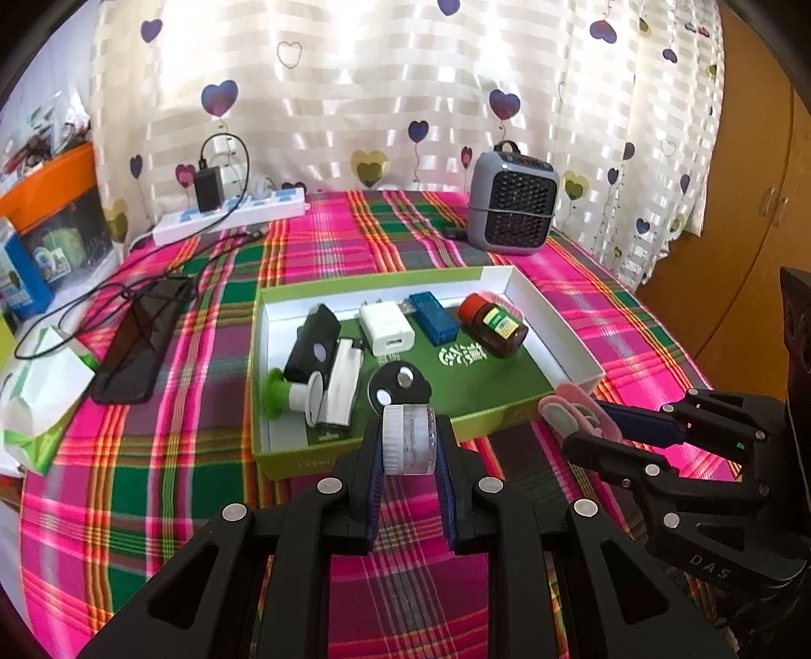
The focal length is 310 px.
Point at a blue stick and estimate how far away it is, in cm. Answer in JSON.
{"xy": [434, 322], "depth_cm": 24.8}
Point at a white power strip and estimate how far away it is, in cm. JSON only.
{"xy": [234, 219], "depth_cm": 38.5}
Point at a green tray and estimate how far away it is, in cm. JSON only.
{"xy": [324, 456], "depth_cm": 15.2}
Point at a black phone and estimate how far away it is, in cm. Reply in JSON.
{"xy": [142, 339], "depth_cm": 21.2}
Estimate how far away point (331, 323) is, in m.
0.228
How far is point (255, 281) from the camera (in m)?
0.294
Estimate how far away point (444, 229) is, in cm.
41.4
